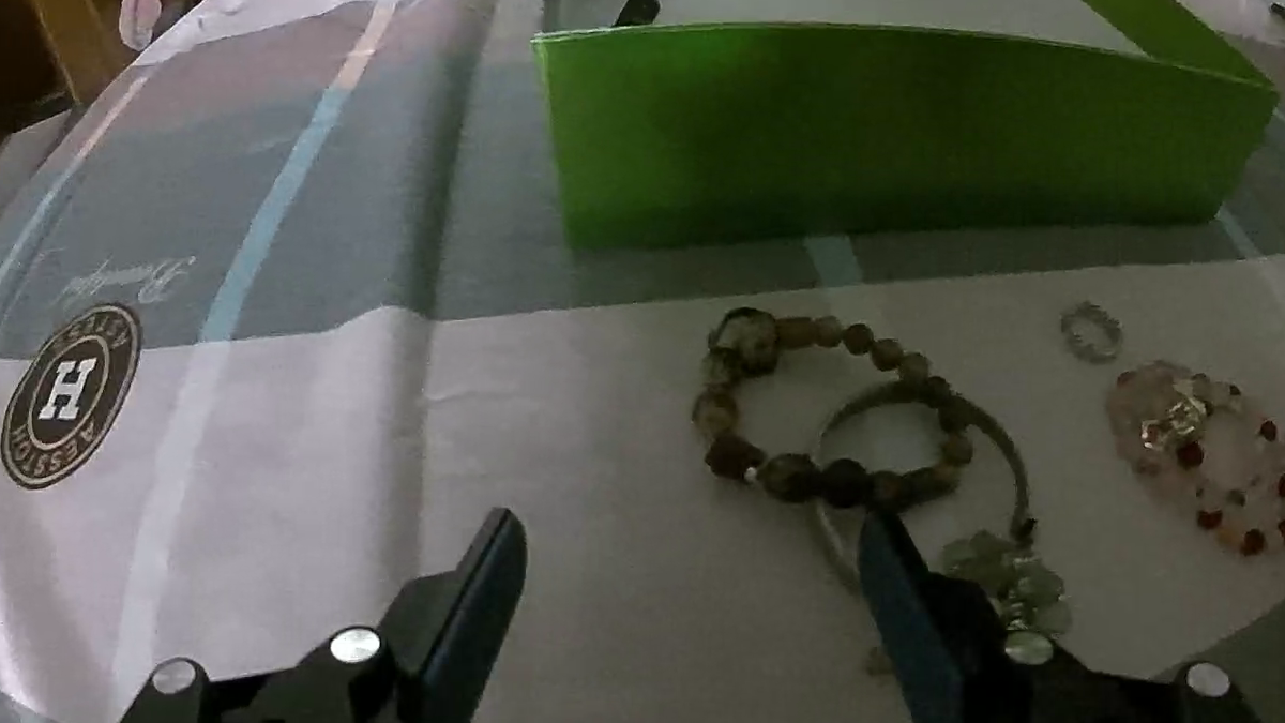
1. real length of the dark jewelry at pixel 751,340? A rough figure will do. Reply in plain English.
Estimated 7 centimeters.
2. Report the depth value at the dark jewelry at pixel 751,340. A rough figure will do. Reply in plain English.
Somewhere near 17 centimeters.
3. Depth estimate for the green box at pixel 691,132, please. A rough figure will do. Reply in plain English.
The depth is 17 centimeters.
